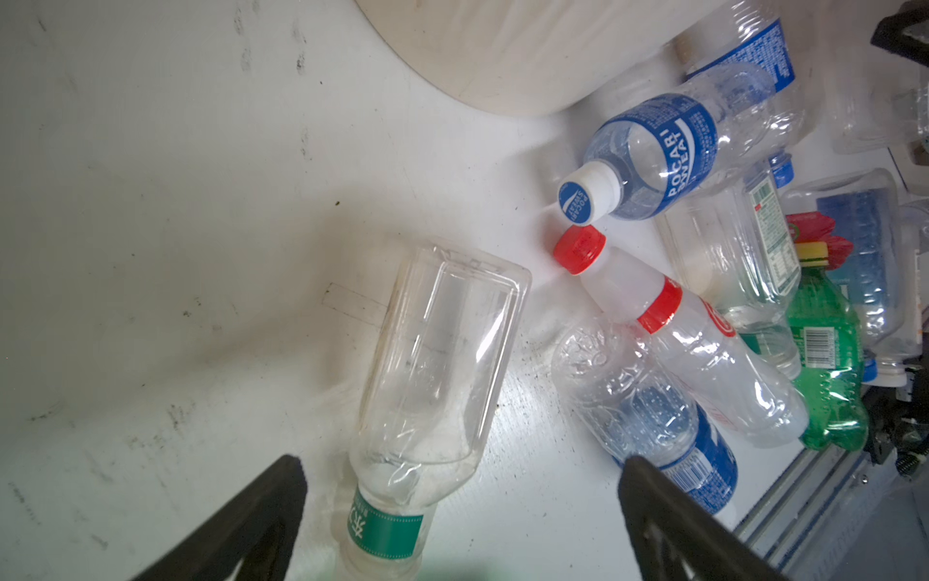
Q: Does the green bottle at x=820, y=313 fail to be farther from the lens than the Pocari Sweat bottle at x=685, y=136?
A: No.
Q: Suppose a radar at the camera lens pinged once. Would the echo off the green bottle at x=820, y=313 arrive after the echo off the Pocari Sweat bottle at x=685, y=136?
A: Yes.
